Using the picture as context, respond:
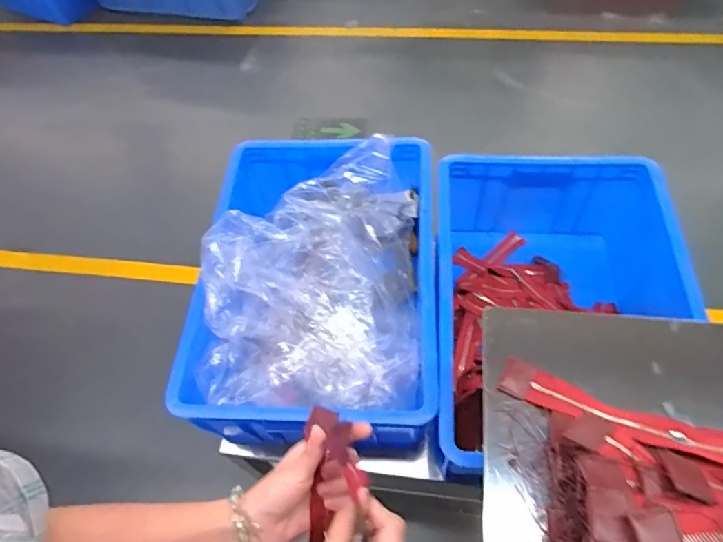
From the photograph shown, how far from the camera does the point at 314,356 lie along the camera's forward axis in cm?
79.9

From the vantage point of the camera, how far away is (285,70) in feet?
7.367

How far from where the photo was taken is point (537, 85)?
222.8 cm

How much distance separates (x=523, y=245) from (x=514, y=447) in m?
0.670

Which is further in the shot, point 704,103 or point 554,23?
point 554,23

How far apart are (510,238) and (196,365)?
0.641 meters

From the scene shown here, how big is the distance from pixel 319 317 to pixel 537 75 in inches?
76.06

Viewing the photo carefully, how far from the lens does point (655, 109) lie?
6.696 feet

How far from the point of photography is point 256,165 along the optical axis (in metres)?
0.945

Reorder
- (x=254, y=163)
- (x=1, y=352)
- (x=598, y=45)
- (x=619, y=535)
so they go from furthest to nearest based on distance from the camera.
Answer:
(x=598, y=45), (x=1, y=352), (x=254, y=163), (x=619, y=535)

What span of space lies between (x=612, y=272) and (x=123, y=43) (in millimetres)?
2489

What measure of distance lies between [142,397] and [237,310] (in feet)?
4.158

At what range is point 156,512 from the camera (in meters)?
0.429

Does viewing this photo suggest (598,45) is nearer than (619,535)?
No

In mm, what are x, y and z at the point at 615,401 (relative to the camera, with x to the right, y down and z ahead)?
(224, 115, 434)

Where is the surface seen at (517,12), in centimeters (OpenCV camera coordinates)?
(75.1, -124.2, 236.2)

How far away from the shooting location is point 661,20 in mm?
2189

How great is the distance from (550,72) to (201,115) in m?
1.629

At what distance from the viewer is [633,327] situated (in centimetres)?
47.2

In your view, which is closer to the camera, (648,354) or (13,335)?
(648,354)

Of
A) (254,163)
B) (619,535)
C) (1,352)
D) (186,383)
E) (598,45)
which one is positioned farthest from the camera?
(598,45)

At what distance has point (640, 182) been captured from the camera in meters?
0.837

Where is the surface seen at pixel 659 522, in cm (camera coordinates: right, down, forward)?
(17.3, 14.6, 28.5)
